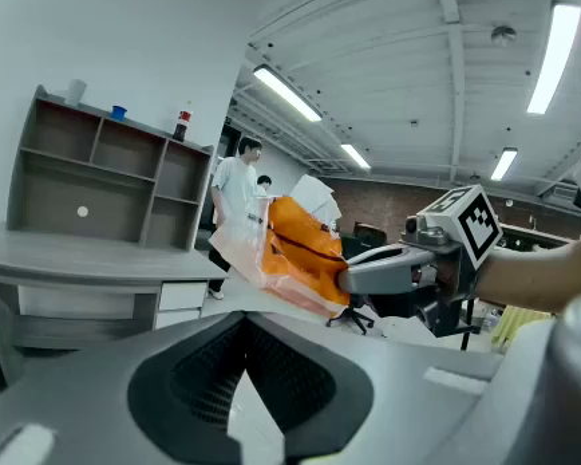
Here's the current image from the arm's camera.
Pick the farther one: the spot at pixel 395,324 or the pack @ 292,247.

the spot at pixel 395,324

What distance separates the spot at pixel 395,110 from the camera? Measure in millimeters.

2709 millimeters

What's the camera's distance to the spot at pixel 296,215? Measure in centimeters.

22.5 centimeters

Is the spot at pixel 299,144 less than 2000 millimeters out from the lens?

no

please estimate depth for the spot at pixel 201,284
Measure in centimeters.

80.2 centimeters

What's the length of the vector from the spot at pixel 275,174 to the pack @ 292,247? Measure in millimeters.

4989 millimeters

